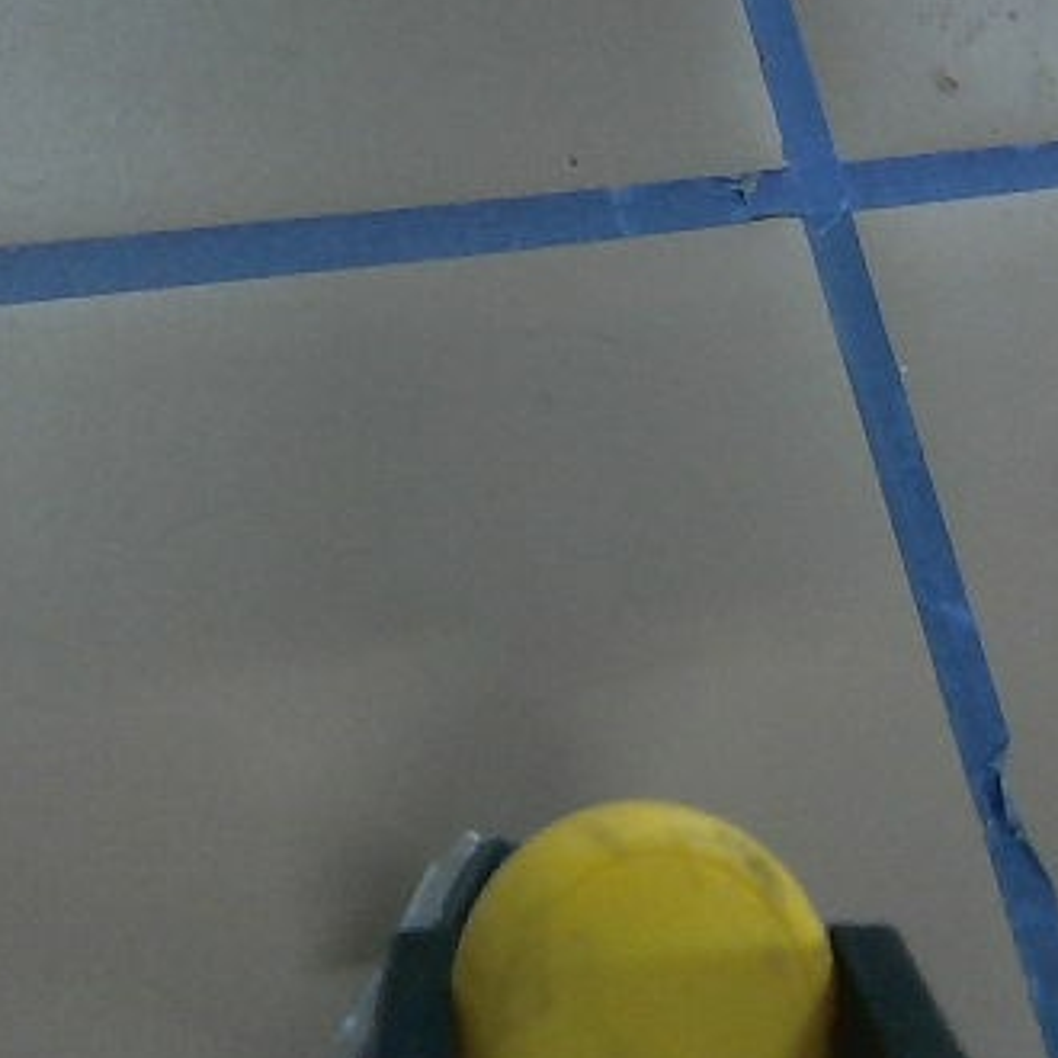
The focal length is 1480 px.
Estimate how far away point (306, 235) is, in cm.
25.2
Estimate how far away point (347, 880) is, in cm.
22.1
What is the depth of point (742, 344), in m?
0.26
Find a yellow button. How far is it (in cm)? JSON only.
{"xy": [642, 969], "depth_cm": 14.3}
